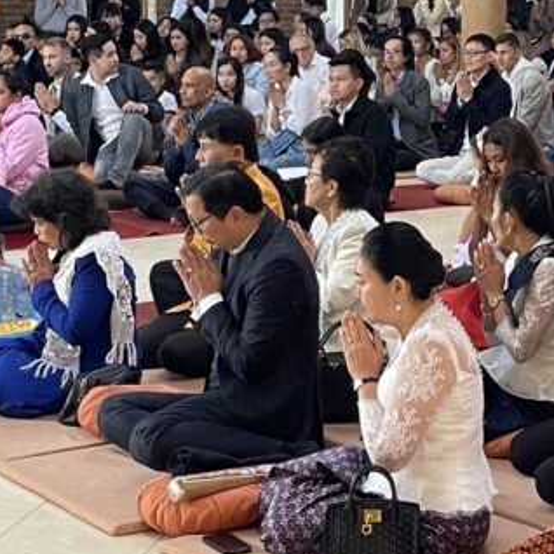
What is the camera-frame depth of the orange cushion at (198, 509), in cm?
489.1
